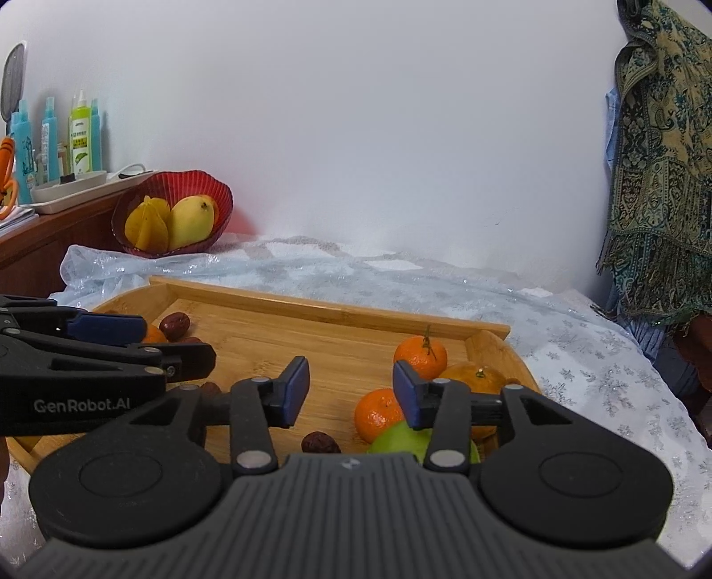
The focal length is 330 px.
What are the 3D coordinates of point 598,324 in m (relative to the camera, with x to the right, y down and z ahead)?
(0.348, 0.057, 0.375)

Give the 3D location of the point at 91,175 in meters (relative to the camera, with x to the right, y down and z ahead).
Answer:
(-0.490, -0.204, 0.448)

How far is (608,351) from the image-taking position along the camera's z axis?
31.0 centimetres

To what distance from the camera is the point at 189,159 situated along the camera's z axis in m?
0.60

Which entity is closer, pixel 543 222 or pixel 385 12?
pixel 385 12

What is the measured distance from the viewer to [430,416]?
96mm

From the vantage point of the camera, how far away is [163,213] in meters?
0.42

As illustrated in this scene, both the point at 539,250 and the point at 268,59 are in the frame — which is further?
the point at 539,250

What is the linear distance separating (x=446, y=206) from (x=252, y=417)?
1.842ft

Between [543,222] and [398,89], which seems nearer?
[398,89]

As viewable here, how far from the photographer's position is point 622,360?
0.29 metres

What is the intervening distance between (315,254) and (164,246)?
0.793ft

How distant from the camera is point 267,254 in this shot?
1.679 ft

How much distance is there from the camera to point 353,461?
0.06m

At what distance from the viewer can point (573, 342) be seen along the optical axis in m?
0.33

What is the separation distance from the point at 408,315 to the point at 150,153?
2.231 feet

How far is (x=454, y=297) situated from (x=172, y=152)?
0.63m

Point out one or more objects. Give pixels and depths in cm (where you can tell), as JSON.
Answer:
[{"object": "date", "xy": [318, 443], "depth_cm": 17.0}, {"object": "stemmed tangerine", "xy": [421, 356], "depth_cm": 23.0}, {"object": "green fruit", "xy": [401, 439], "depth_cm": 13.7}, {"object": "patterned fringed cloth", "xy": [659, 214]}, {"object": "duller orange fruit", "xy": [474, 377]}]
